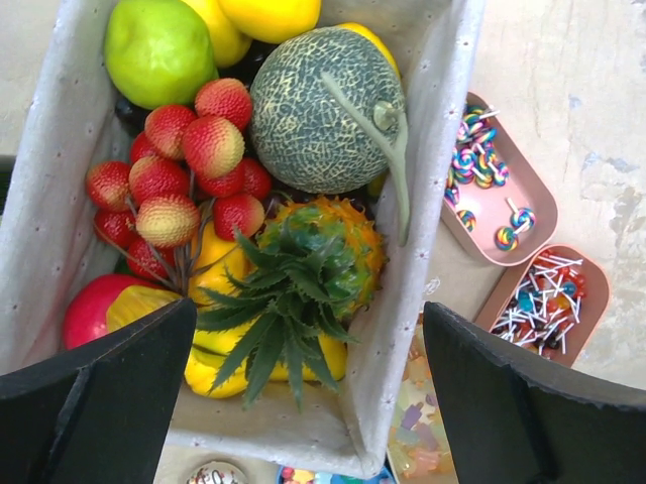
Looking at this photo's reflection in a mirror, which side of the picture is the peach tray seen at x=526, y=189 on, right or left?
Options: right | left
left
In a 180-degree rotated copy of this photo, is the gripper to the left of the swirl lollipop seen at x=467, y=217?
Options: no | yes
no
